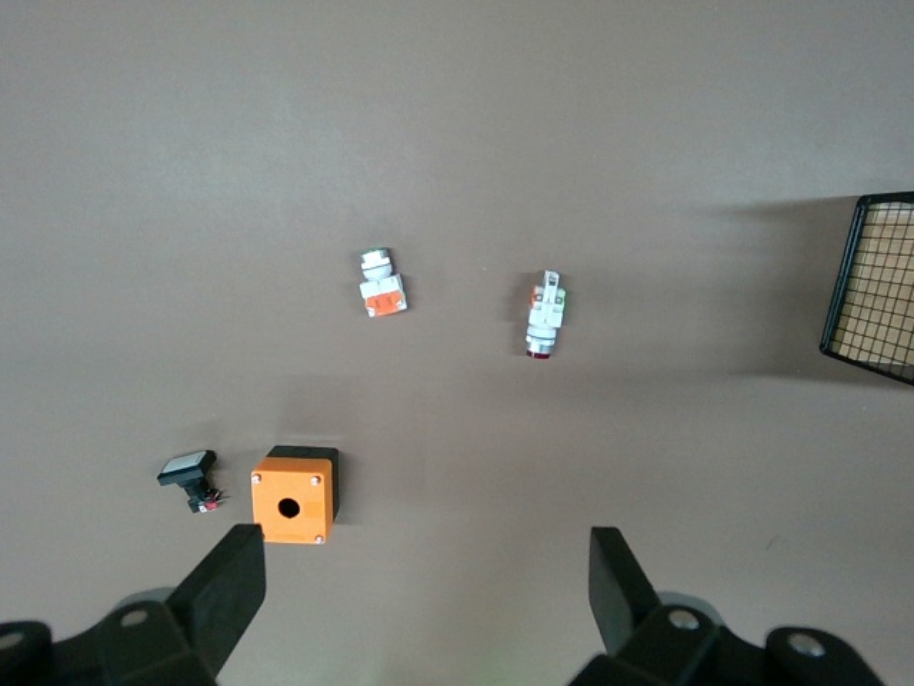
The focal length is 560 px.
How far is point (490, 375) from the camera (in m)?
0.573
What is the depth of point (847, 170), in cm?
52.6
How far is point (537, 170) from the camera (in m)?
0.527
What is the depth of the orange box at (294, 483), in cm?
56.0
